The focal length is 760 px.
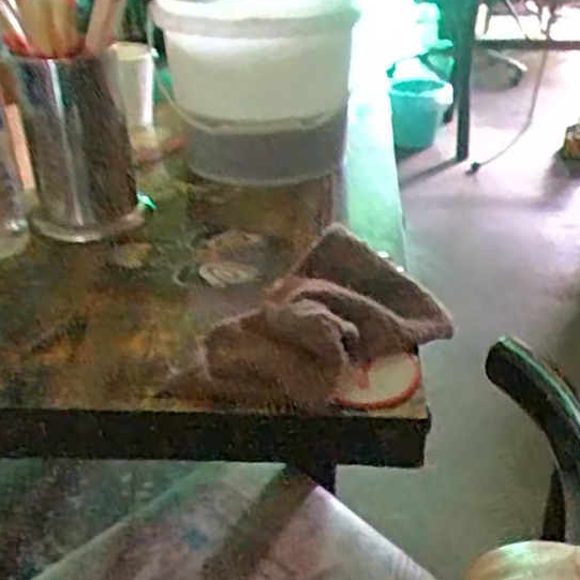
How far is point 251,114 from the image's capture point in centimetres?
80.0

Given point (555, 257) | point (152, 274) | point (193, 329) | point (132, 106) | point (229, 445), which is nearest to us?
point (229, 445)

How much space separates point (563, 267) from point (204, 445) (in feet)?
6.868

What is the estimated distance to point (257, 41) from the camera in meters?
0.758

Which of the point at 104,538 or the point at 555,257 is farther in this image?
the point at 555,257

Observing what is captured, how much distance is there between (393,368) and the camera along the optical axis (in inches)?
22.44

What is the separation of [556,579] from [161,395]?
307 mm

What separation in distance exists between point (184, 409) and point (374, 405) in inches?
5.23

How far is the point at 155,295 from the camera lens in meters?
0.663

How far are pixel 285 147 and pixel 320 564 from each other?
44.8 centimetres

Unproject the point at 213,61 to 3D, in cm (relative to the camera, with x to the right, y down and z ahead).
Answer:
(-7.8, -23.5, 78.0)

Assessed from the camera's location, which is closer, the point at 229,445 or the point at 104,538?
the point at 229,445

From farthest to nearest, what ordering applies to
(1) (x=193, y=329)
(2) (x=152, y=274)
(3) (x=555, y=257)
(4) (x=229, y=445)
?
1. (3) (x=555, y=257)
2. (2) (x=152, y=274)
3. (1) (x=193, y=329)
4. (4) (x=229, y=445)

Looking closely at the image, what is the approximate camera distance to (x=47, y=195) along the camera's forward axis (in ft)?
2.539

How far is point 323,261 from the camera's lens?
0.633 meters

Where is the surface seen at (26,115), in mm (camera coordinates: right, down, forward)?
(-270, -179, 788)

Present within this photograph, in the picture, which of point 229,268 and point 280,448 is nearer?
point 280,448

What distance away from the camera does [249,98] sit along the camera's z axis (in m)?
0.794

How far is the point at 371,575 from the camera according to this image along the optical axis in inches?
29.71

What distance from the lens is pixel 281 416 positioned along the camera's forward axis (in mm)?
534

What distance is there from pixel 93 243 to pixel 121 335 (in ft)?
0.579

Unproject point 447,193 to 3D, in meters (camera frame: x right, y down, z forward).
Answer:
(0.563, -0.345, 2.673)

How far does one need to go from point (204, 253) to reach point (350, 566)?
0.347 metres
